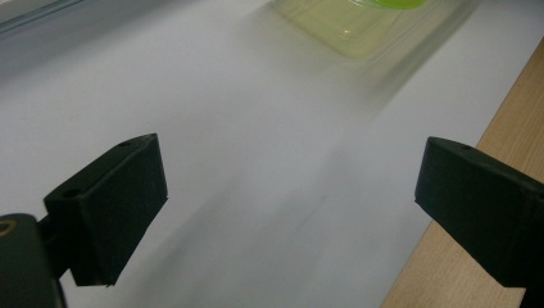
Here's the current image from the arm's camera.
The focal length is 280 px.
Query: Is pixel 439,170 farther from the camera than pixel 280,245, or is it the other way around?
Result: pixel 280,245
Query: Point to the container.
Result: 359,26
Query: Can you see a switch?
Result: no
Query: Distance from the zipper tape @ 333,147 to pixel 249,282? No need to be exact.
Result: not in this picture
